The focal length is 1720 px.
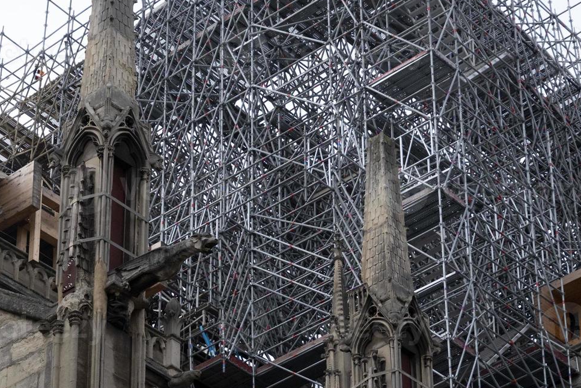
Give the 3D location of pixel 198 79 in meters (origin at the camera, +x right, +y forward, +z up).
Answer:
(-2.11, 39.64, 2.64)

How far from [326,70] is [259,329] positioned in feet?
20.8

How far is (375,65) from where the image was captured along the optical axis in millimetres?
36686

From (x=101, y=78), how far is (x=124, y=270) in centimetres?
214

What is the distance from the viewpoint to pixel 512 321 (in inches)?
1354

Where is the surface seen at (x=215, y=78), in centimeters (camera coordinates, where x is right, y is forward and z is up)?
(-171, 3949, 264)

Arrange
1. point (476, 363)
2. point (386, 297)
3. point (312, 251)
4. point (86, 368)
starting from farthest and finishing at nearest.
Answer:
point (312, 251)
point (476, 363)
point (386, 297)
point (86, 368)

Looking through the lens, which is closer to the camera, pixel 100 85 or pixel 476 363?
pixel 100 85

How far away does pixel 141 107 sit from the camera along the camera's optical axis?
3920 cm

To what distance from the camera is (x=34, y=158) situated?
128 ft

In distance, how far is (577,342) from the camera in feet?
114

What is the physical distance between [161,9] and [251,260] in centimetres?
924

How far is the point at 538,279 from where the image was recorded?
35314mm

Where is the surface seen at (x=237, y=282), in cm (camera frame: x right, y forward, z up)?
(-107, 3473, -178)

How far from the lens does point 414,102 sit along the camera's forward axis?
118 feet

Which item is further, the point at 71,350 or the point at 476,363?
the point at 476,363

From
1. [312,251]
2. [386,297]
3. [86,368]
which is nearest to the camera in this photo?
[86,368]

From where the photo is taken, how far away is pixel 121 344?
44.5 ft

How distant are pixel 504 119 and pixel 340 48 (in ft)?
13.3

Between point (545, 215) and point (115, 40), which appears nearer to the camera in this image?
point (115, 40)

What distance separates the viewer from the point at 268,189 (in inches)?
1405

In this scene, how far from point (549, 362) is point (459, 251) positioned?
279 centimetres

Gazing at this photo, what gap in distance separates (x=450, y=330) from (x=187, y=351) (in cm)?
532
